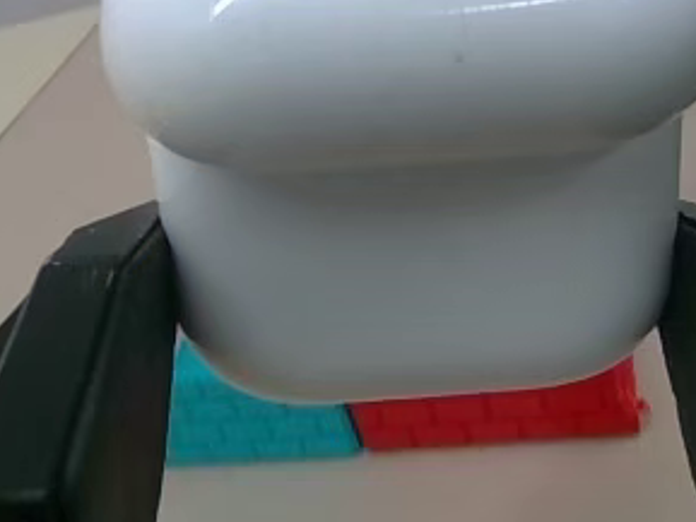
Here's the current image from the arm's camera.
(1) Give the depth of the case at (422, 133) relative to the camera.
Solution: 7.4 centimeters
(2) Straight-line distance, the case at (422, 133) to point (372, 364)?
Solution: 2.7 centimeters
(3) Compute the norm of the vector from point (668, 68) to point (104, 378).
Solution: 4.8 centimeters
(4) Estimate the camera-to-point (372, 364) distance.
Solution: 9.2 centimeters
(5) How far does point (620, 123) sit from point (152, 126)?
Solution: 3.7 centimeters
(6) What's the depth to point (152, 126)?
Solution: 7.5 centimeters
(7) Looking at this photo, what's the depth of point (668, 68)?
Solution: 7.1 centimeters
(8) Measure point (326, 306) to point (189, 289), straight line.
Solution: 1.3 centimeters
